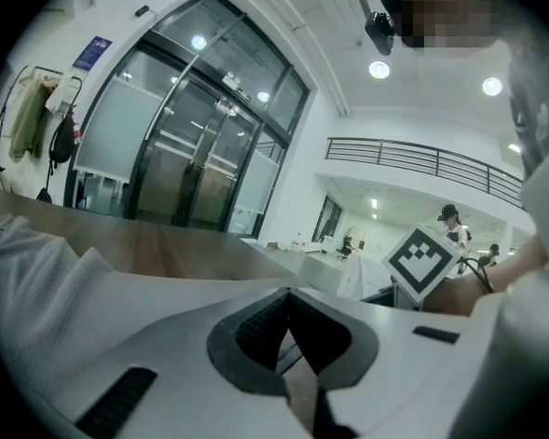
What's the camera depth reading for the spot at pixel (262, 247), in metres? 3.11
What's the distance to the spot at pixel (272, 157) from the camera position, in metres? 3.05
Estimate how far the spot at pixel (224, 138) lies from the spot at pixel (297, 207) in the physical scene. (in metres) 2.35
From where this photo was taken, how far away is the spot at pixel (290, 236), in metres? 3.76
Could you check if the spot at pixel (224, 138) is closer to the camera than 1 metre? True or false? false
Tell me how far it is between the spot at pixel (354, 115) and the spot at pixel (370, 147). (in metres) 1.41
